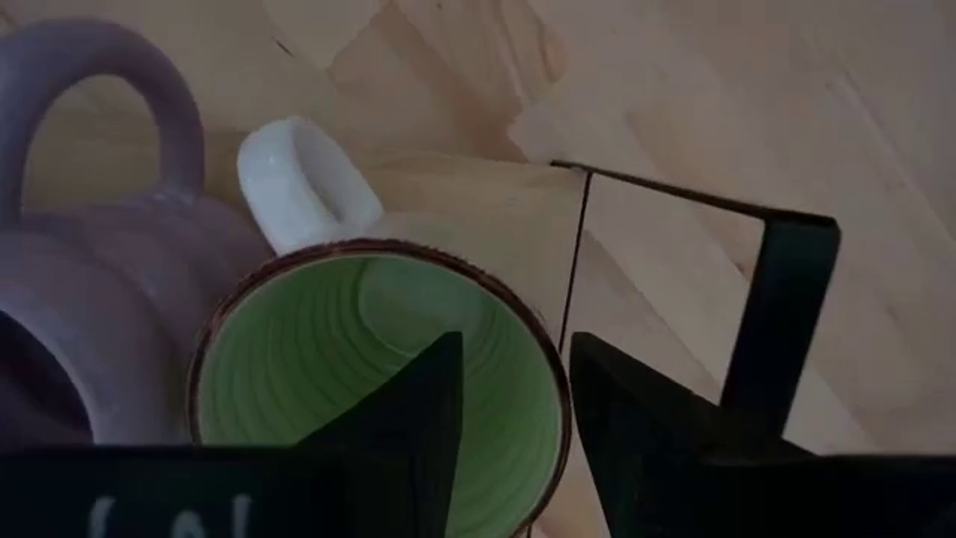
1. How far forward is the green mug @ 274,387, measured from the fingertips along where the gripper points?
0.7 centimeters
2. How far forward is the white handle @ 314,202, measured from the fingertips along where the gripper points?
1.8 centimeters
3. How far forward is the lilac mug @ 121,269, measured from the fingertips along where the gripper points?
1.7 centimeters
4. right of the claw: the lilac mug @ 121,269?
no
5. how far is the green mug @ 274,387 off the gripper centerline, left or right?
left 6.2 centimeters
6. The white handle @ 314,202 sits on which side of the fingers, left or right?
left
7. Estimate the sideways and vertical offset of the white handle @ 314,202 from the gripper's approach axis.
left 5.0 centimeters; up 3.2 centimeters
